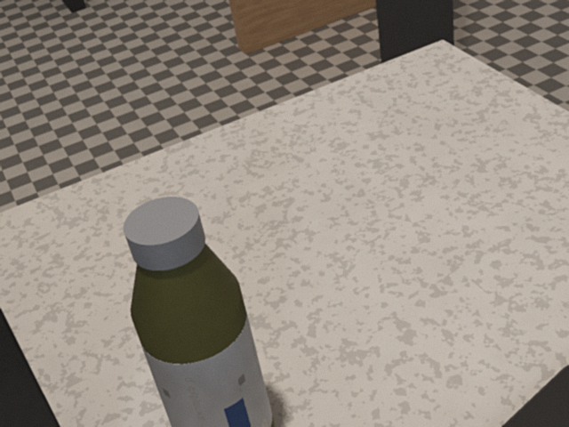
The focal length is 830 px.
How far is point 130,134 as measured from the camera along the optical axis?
6.961 feet

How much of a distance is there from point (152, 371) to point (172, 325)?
0.125 ft

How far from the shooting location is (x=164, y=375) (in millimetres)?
347

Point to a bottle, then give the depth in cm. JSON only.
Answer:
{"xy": [193, 321], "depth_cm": 32.7}

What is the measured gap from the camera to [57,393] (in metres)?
0.449

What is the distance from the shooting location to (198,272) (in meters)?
0.325

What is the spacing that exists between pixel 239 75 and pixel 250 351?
198.3 centimetres

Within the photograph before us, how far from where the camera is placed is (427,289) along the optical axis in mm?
469

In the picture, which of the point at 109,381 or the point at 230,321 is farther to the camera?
the point at 109,381

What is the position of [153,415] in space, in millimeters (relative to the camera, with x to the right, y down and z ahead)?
(-68, 105, 427)

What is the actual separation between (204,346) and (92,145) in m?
1.848

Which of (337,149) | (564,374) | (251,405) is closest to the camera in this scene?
(251,405)

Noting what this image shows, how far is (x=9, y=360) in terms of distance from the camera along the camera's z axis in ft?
1.011

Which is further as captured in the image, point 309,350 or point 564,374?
point 309,350

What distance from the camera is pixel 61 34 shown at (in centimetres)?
269.8

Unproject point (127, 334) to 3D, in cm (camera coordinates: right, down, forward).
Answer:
(-9.1, 7.0, 47.7)

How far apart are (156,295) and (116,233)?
0.785 ft

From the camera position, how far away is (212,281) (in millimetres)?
330
